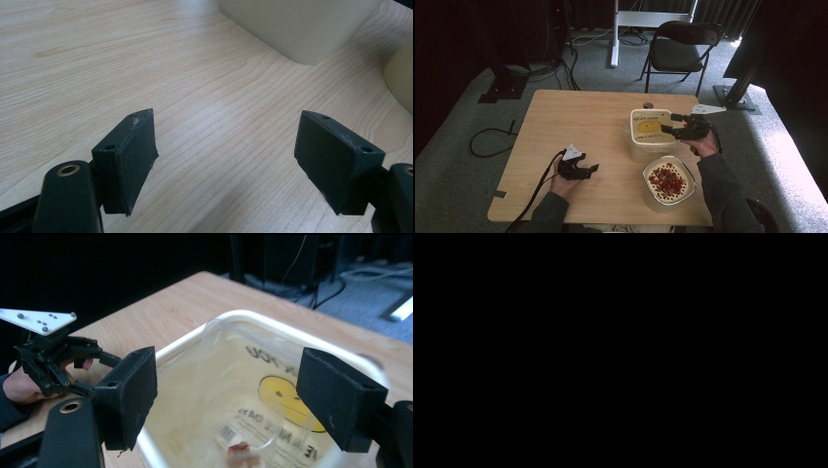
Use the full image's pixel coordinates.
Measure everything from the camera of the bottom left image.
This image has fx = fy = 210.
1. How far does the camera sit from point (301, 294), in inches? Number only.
60.8
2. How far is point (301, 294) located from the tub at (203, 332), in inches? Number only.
61.1
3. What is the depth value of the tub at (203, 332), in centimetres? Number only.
22.2
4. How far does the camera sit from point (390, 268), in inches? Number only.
61.0
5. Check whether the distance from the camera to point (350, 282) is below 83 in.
Yes
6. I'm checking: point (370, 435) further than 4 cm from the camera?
Yes
